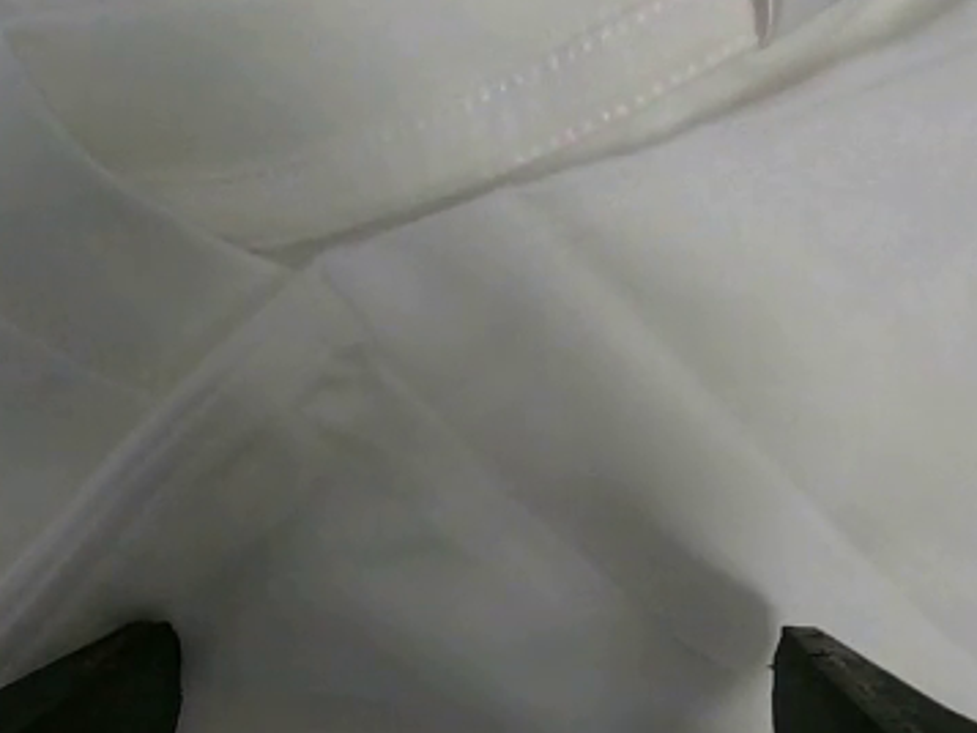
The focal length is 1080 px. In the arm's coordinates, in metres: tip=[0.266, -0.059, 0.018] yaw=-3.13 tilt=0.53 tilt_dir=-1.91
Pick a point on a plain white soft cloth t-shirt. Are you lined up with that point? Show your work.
Plain white soft cloth t-shirt: pixel (379, 318)
Going straight down, the gripper lands at: (462, 628)
Gap right in the image: about -0.009 m
Gap up in the image: about 0.045 m
Image right, in the arm's axes = (cos(yaw), sin(yaw)) = (cos(-3.13), sin(-3.13)) = (-1.000, -0.012)
Image up, in the arm's axes = (-sin(yaw), cos(yaw)) = (0.012, -1.000)
Move = gap right * image right + gap up * image up = -0.009 * (-1.000, -0.012) + 0.045 * (0.012, -1.000) = (0.010, -0.045) m
Target = tip + move = (0.266, -0.059) + (0.010, -0.045) = (0.276, -0.104) m
Distance to move = sqrt(0.010^2 + (-0.045)^2) = 0.046 m
Lined up (within 0.02 m)? 0.046 >= 0.02, so no
